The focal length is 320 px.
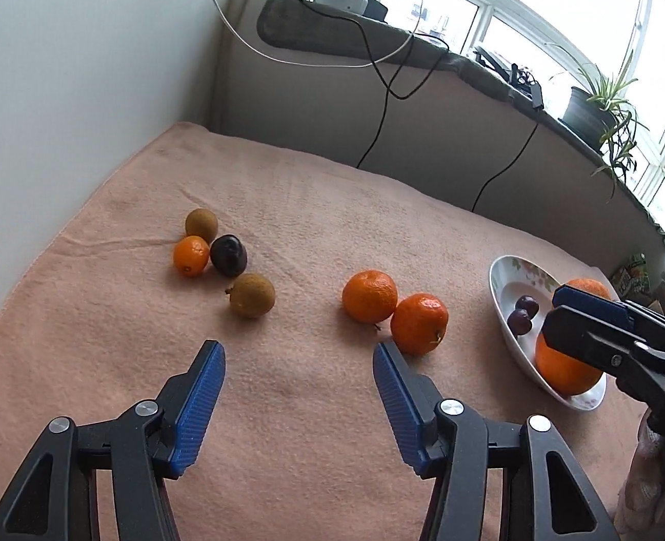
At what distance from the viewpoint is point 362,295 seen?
20.0 cm

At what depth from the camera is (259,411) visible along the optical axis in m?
0.15

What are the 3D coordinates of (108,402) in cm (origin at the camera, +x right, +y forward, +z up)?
(-10.8, 11.7, -6.6)

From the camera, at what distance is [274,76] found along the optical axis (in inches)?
16.13

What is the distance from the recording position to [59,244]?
15.6 centimetres

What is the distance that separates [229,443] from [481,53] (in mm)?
959

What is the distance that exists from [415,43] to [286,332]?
1.471ft

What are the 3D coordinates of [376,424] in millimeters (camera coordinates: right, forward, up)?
(26, 162, -86)

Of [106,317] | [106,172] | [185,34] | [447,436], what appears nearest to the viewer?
[447,436]

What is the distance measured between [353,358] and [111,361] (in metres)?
0.14

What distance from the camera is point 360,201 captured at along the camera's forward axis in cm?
32.1

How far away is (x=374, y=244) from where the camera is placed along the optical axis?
0.28 metres

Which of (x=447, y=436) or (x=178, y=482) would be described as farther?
(x=178, y=482)

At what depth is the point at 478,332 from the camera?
0.802 ft

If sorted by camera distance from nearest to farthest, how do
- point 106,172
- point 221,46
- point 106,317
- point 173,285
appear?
point 106,317 < point 173,285 < point 106,172 < point 221,46

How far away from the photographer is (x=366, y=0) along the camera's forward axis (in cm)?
35.9

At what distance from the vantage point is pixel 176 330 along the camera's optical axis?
15.9 centimetres

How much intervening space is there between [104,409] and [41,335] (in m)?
0.06

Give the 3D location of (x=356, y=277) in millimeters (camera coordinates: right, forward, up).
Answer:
(16, 211, -5)

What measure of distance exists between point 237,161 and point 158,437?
0.29 meters

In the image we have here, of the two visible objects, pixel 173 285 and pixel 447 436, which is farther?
pixel 173 285

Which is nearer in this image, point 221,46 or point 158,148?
point 158,148
